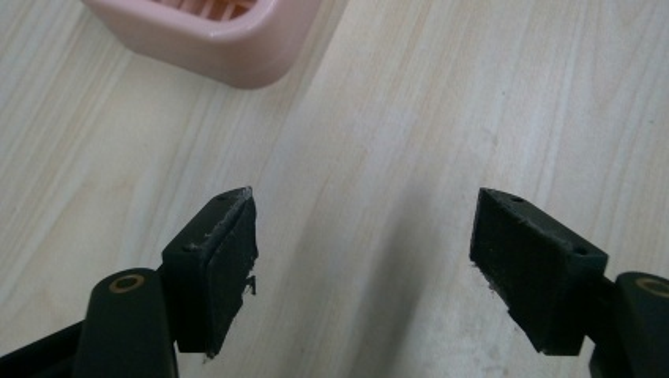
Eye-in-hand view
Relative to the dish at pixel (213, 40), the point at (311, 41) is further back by 0.032 m.
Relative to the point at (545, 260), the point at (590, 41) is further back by 0.071 m.
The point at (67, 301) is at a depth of 0.134 m.
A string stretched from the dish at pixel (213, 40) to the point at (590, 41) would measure 0.151 m.
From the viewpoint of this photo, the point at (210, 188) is 0.138 m away.
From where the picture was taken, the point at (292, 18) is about 0.128 m away.
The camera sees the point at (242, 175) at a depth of 0.139 m.
